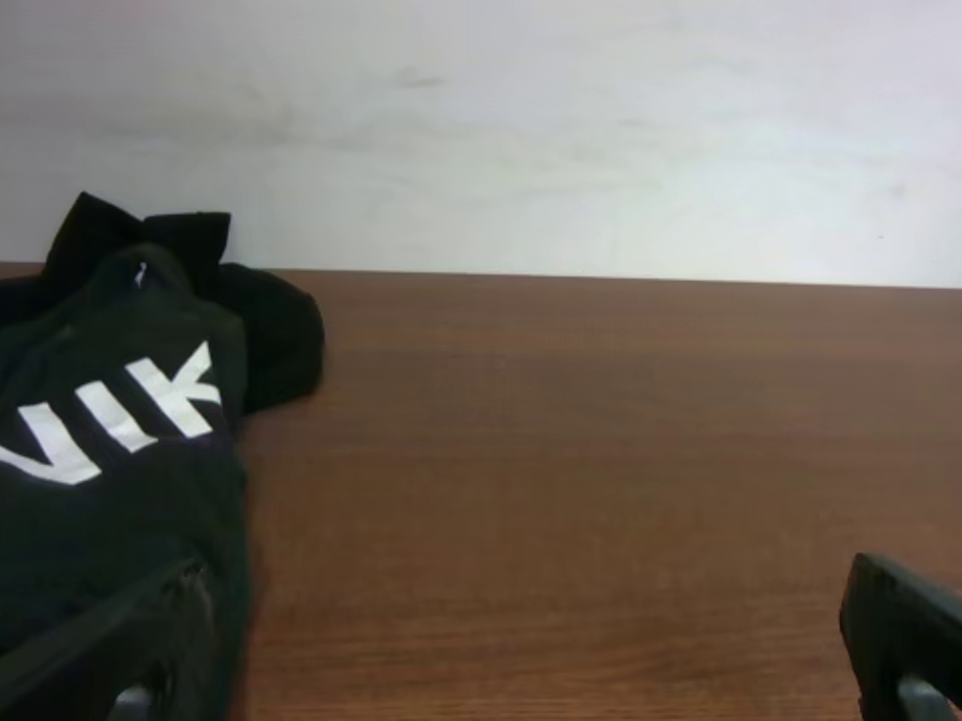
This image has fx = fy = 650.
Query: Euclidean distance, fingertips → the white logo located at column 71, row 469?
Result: 33.2 cm
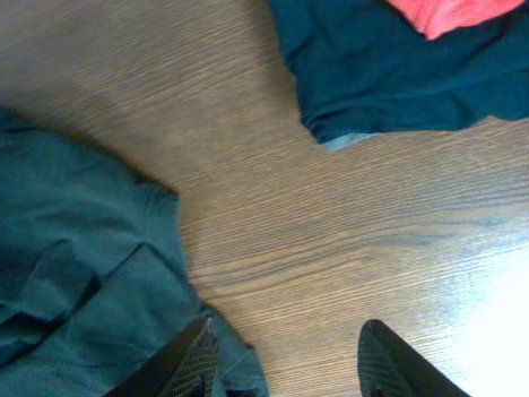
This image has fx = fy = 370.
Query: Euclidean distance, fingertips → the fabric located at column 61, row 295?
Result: 30.9 cm
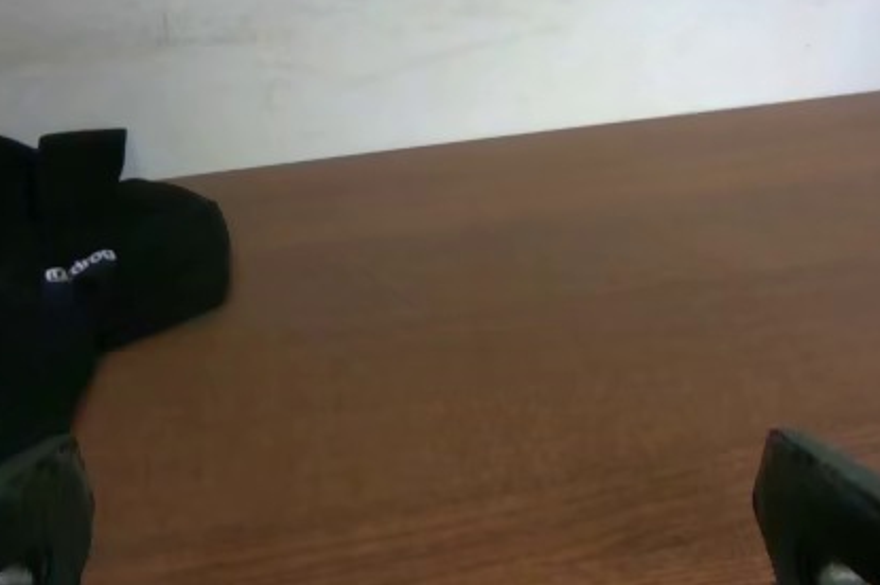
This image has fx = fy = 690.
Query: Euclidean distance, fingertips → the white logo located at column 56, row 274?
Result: 43.4 cm
